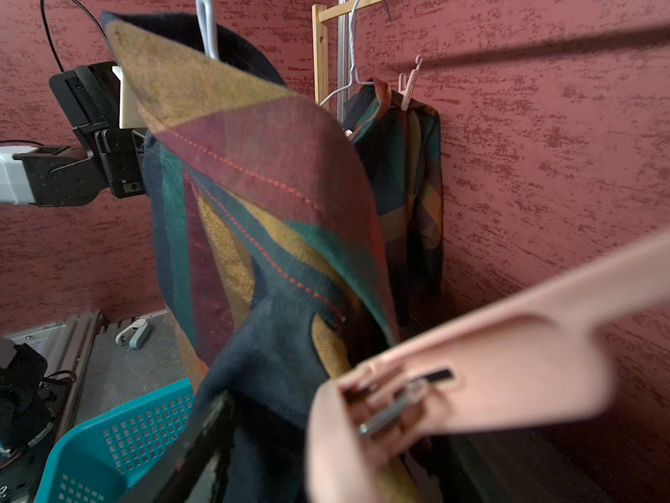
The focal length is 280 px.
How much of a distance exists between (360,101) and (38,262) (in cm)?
78.4

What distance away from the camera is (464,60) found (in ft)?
1.54

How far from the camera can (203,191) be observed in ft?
0.35

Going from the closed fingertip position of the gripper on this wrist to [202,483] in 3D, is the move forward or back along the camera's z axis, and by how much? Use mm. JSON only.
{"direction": "back", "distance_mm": 17}

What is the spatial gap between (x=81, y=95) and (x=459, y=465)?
444 mm

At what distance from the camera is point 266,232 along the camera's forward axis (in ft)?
0.28

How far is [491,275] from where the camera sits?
520 mm

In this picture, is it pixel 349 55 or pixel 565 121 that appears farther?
pixel 349 55

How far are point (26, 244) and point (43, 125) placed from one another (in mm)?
251

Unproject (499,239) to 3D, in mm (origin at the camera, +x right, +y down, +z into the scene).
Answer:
(281, -20, 489)

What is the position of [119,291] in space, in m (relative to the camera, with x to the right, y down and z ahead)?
(-0.572, 0.099, 0.736)

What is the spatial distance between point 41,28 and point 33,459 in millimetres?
686

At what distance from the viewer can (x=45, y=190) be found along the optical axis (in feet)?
1.04

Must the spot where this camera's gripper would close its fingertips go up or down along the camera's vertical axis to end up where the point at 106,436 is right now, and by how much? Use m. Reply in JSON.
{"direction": "down", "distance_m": 0.198}

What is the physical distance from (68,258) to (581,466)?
1078 mm

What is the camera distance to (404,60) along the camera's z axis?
58.6 cm

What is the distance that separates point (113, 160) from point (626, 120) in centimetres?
55.5

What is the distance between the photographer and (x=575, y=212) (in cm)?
38.2

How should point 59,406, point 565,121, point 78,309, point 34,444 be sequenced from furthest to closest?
point 78,309, point 59,406, point 34,444, point 565,121

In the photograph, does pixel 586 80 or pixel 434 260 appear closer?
pixel 586 80

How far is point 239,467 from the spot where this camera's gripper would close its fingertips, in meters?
0.04

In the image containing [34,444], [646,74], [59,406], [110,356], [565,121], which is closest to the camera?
[646,74]

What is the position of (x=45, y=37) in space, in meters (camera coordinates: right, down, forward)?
(-0.536, -0.367, 0.498)

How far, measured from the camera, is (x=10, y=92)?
505mm

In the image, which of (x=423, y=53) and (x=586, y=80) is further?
(x=423, y=53)

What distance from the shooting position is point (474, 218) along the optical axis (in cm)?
52.4

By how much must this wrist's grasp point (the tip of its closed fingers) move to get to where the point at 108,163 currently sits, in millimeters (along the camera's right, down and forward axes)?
(-226, -131, 179)
